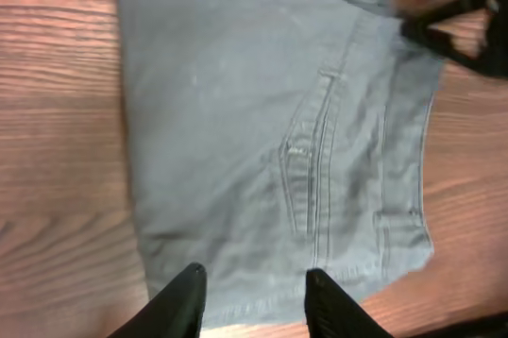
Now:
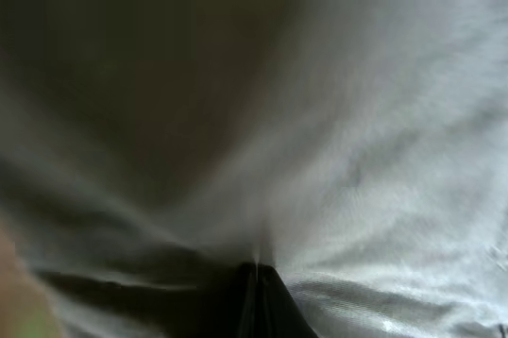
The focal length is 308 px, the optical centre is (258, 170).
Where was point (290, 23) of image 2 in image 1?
[216, 209]
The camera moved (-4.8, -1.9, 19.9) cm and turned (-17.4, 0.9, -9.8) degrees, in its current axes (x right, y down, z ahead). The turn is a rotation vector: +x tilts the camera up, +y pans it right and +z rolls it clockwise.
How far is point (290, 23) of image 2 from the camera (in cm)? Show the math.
Match in image 1: (216, 209)
Lens distortion: small
Without the rotation = (216, 209) rotated by (17.4, -0.9, 9.8) degrees = (213, 107)
Disparity in y = 107 − 23 = 84 px
Pixels from centre = 107 − 170 = -63 px
Depth = (focal length × move down − pixels from centre × move ahead) / disparity = (308 × (-1.9) − (-63) × 19.9) / 84 = (-585.2 − (-1253.7)) / 84 = 668.5 / 84 = 8.0 cm
